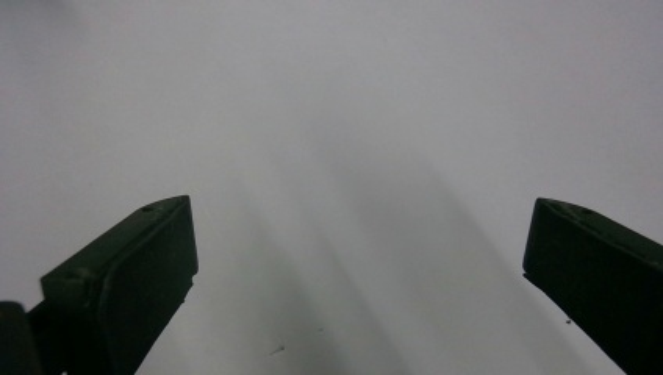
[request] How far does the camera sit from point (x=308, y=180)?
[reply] Around 171 mm
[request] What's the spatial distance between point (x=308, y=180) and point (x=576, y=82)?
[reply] Around 190 mm
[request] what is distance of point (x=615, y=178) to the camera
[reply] Around 194 mm
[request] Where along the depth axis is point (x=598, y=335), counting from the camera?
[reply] Around 71 mm
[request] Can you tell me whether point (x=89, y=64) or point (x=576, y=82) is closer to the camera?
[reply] Point (x=89, y=64)
